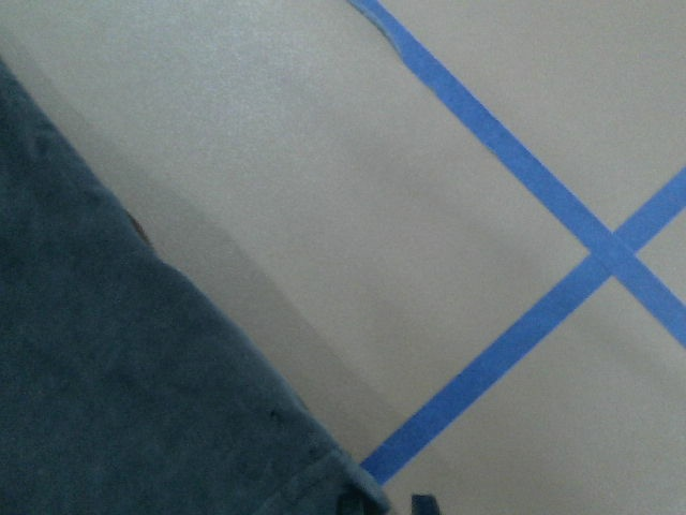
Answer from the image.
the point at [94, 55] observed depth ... 19.7cm
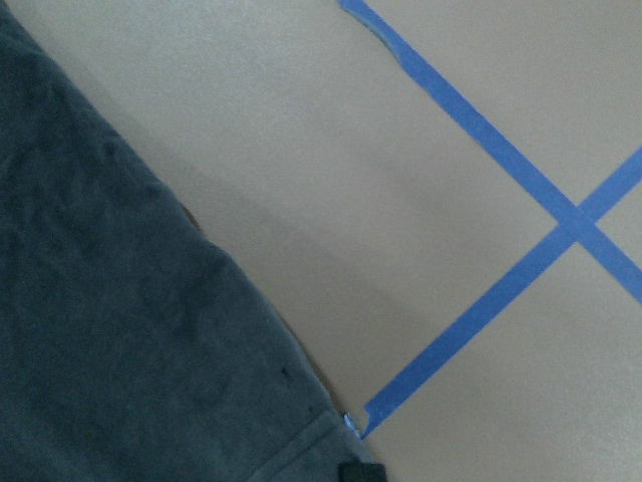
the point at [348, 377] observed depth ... 19.9cm
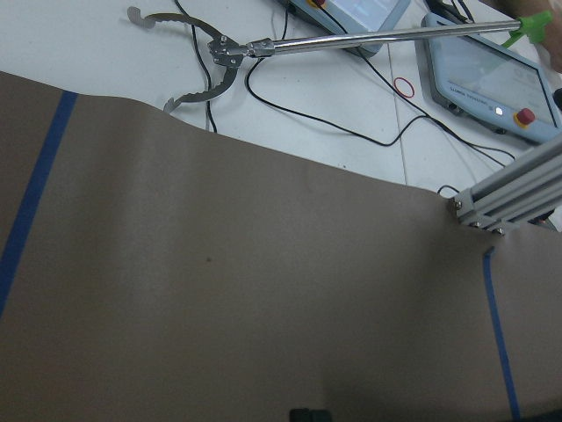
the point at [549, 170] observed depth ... 33.4cm
